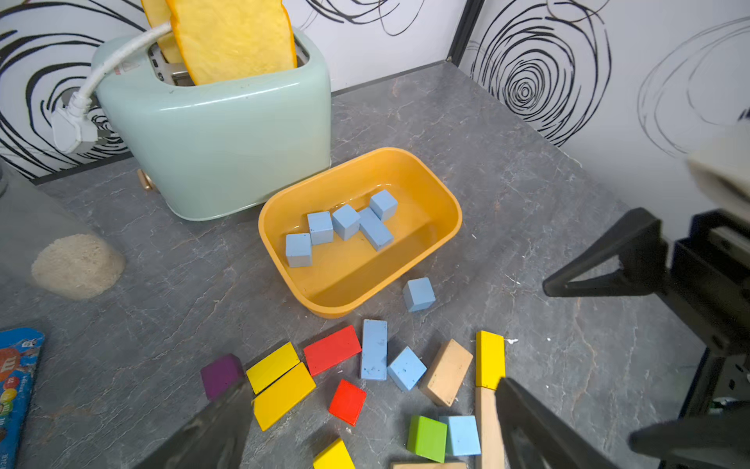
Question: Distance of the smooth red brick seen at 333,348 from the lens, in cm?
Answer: 29.2 cm.

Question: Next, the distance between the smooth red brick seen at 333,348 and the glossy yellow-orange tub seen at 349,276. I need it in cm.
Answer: 9.0 cm.

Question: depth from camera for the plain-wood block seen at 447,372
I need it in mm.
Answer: 285 mm.

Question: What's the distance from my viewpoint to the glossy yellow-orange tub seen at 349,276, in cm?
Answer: 35.0 cm.

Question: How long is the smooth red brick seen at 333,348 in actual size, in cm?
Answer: 6.0 cm.

